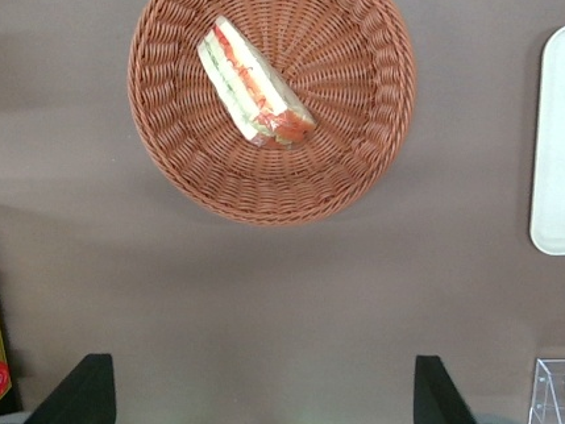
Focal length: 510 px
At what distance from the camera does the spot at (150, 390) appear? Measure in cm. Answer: Looks like 70.3 cm.
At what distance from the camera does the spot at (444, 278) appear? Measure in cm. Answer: Looks like 62.6 cm.
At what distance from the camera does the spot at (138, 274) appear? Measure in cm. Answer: Looks like 65.1 cm.
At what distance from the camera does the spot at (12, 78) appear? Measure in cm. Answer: Looks like 58.6 cm.
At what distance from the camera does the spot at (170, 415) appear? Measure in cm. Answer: Looks like 71.4 cm.
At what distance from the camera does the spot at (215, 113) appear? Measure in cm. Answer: Looks like 57.2 cm.
